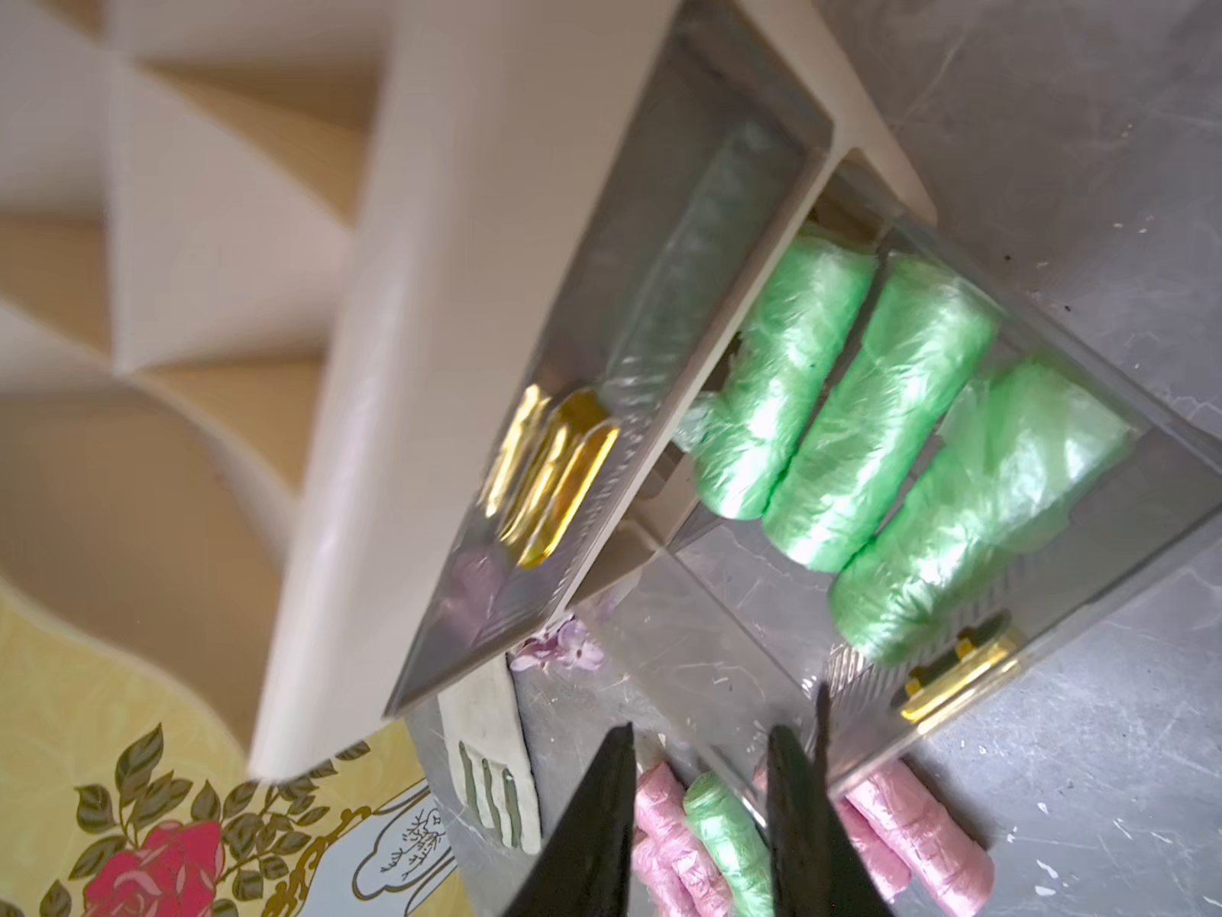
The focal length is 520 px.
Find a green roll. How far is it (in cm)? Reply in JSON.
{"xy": [934, 326], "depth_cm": 15.6}
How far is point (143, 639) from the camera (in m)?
0.143
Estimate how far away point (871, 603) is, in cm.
18.3
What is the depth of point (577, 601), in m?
0.221
